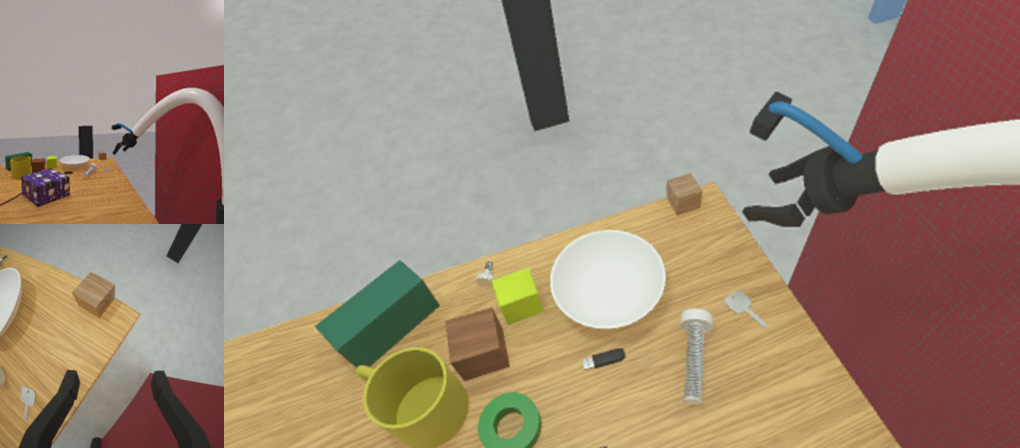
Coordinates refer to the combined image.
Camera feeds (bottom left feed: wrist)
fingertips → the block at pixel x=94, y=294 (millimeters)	95
